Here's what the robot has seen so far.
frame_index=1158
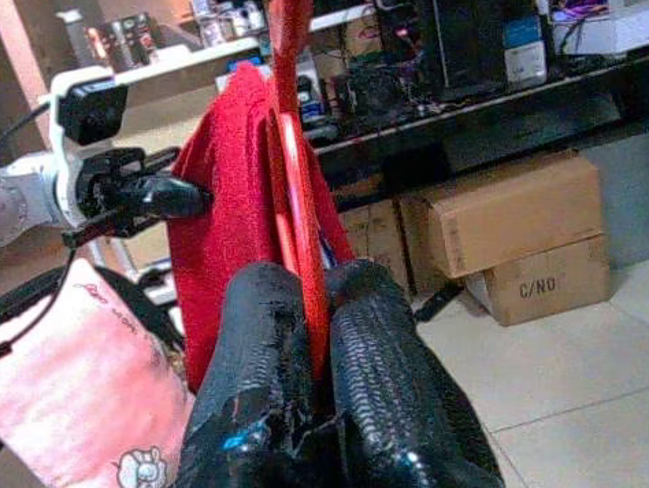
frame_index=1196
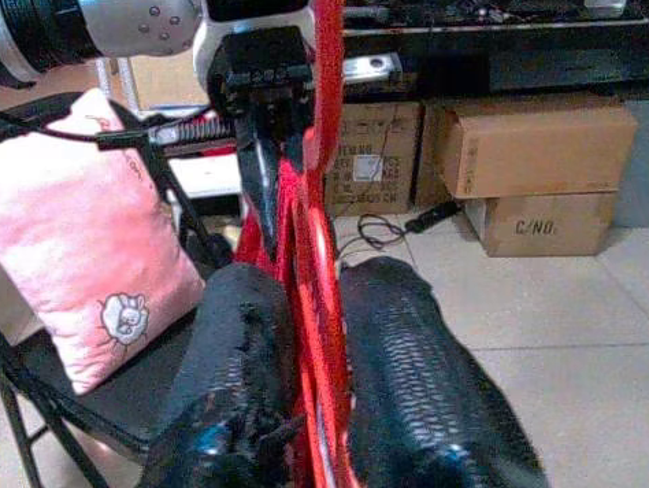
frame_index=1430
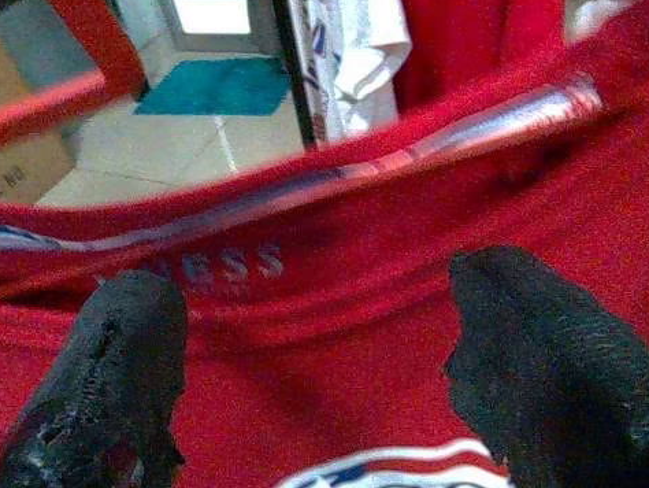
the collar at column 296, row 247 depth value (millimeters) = 132
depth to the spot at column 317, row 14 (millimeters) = 695
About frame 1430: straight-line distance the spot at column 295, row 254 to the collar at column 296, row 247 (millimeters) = 2
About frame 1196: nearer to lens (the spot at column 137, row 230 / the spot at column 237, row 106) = spot at column 237, row 106
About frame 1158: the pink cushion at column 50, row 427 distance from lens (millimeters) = 741
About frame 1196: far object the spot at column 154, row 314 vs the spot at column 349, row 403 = spot at column 154, row 314
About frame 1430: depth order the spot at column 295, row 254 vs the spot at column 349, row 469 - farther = spot at column 349, row 469
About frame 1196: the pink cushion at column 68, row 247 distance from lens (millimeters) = 754
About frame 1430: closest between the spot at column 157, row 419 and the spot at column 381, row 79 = spot at column 157, row 419
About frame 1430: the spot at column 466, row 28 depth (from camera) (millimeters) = 568
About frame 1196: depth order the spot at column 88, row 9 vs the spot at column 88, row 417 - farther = spot at column 88, row 417
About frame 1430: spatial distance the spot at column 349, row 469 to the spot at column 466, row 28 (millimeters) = 492
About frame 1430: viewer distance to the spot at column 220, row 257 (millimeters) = 131
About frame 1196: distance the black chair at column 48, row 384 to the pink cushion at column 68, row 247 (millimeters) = 224
